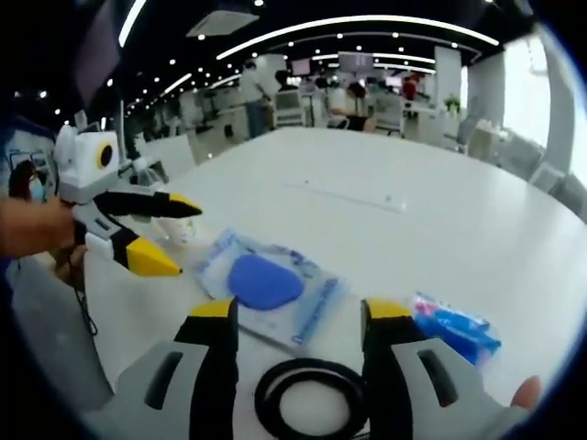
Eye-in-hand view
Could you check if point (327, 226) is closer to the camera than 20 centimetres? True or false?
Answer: False
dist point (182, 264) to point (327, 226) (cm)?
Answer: About 26.7 centimetres
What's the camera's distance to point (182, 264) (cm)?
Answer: About 29.2 centimetres
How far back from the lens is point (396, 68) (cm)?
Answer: About 347.5 centimetres
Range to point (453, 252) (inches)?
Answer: About 9.6 inches
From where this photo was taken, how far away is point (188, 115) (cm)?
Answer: About 436.6 centimetres
